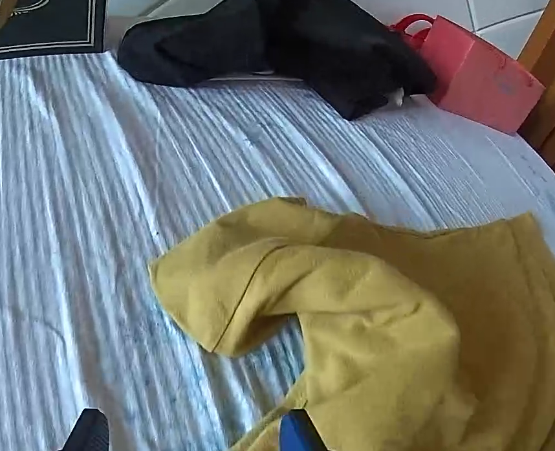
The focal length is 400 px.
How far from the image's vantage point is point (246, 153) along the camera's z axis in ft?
0.99

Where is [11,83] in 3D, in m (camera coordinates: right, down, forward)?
(-0.224, -0.144, 0.285)

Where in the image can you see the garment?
(409, 343)

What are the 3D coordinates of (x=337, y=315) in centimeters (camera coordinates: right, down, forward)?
(3.0, 4.2, 18.8)

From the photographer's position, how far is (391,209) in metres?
0.32

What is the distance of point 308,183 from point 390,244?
7.6 centimetres

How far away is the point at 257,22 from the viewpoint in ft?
1.11

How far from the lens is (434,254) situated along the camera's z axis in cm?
29.5

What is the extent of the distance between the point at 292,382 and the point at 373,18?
0.39 meters

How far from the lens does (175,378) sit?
175 mm

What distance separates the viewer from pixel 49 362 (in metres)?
0.16

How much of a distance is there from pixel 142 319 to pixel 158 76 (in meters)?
0.24

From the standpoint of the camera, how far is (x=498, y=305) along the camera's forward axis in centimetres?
28.6

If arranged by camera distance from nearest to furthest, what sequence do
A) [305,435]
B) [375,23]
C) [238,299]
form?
[305,435]
[238,299]
[375,23]

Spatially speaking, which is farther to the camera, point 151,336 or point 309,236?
point 309,236

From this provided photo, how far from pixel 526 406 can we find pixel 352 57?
380 mm

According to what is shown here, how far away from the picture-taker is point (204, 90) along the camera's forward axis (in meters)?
0.34

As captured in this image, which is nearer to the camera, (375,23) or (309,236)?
(309,236)
